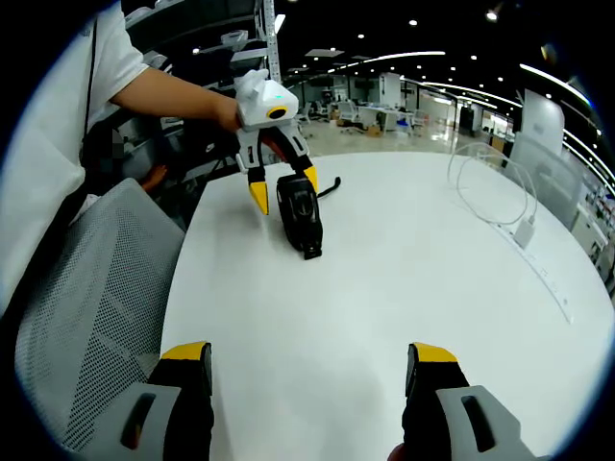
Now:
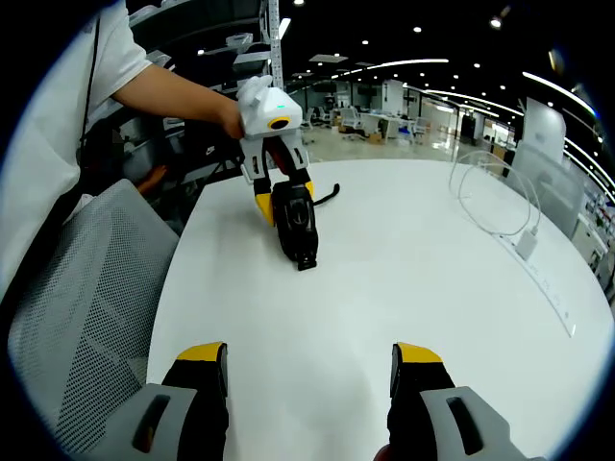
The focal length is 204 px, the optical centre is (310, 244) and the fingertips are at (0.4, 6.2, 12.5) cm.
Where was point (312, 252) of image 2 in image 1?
[317, 242]
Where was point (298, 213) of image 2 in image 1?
[302, 205]
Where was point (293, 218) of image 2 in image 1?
[298, 209]
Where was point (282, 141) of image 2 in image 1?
[280, 131]
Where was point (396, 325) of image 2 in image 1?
[399, 318]
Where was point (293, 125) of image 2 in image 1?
[291, 114]
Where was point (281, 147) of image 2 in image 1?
[279, 136]
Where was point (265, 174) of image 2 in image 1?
[260, 163]
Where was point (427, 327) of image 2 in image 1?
[430, 320]
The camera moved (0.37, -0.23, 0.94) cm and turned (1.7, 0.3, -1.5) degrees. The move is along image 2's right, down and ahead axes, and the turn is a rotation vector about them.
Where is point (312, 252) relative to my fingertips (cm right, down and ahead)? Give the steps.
Same point in image 1: (317, 242)
Lens distortion: small
With the camera's turn undone = (317, 242) rotated by (-1.7, -0.3, 1.5) degrees = (316, 248)
Disparity in x = 316 - 312 = 4 px, too small to triangulate
Depth ≈ 24.3 cm
Right of the camera = (x - centre x) * depth / focal length = (312 - 310) * 24.3 / 204 = 0.2 cm
Down from the camera = (y - centre y) * depth / focal length = (252 - 244) * 24.3 / 204 = 1.0 cm
From the fingertips = (right, down, depth) - fingertips = (0.2, 1.0, 24.3) - (0.4, 6.2, 12.5) = (-0.2, -5.2, 11.8) cm
Between the fingers? no
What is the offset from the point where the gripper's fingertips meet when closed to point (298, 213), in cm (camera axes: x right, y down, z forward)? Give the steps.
Same point in image 1: (302, 205)
Lens distortion: small
With the camera's turn undone = (302, 205) rotated by (-1.7, -0.3, 1.5) degrees = (302, 211)
Disparity in x = 302 - 298 = 4 px, too small to triangulate
Depth ≈ 22.8 cm
Right of the camera = (x - centre x) * depth / focal length = (298 - 310) * 22.8 / 204 = -1.3 cm
Down from the camera = (y - centre y) * depth / focal length = (213 - 244) * 22.8 / 204 = -3.5 cm
From the fingertips = (right, down, depth) - fingertips = (-1.3, -3.5, 22.8) - (0.4, 6.2, 12.5) = (-1.7, -9.7, 10.3) cm
Between the fingers? no
